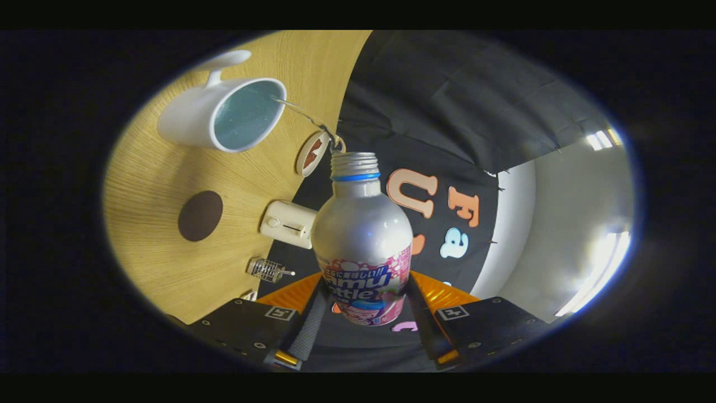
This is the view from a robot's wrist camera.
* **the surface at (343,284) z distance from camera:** 4.1in
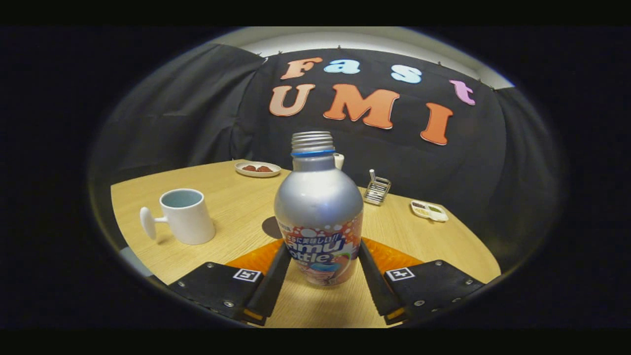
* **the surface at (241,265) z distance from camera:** 3.4in
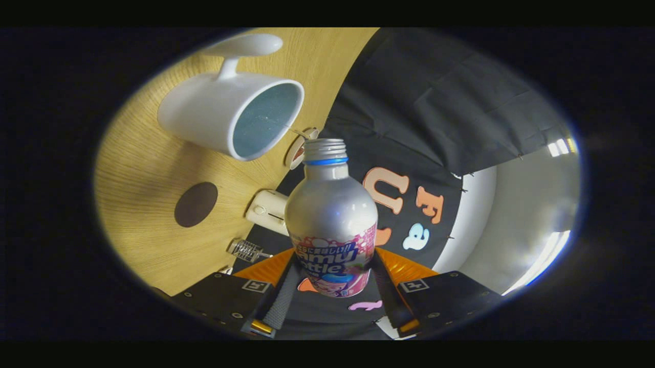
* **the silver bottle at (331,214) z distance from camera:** 3.6in
